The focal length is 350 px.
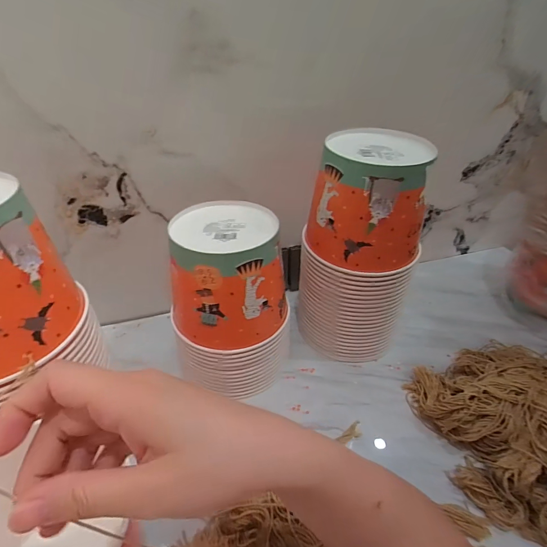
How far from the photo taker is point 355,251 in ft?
1.404

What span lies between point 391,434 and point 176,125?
1.594 feet

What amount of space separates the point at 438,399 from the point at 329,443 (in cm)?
29.1

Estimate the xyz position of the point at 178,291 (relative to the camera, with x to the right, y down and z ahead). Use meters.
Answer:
(-0.117, 0.022, 0.430)

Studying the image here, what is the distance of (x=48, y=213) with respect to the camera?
47.0cm

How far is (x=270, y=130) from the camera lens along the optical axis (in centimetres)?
49.8

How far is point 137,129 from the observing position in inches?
17.84

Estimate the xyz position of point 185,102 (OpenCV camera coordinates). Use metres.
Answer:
(-0.113, -0.220, 0.451)

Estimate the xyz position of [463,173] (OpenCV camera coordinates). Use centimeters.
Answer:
(35.5, -18.7, 65.8)

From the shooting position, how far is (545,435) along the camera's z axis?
37.4cm

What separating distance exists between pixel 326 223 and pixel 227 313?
164 millimetres

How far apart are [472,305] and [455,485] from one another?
43.5 cm

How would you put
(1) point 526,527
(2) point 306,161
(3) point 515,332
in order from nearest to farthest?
(1) point 526,527 → (2) point 306,161 → (3) point 515,332

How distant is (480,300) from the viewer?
0.704 m

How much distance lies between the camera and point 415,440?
0.433 metres

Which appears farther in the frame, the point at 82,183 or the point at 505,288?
the point at 505,288

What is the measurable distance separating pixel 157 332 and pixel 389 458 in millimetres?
399

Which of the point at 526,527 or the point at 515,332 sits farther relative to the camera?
the point at 515,332

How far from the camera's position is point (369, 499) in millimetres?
228

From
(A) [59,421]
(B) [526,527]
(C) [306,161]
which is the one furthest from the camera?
(C) [306,161]

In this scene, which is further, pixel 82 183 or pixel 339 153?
pixel 82 183

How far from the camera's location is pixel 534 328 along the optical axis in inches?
22.89

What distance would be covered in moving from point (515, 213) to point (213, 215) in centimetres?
61.1
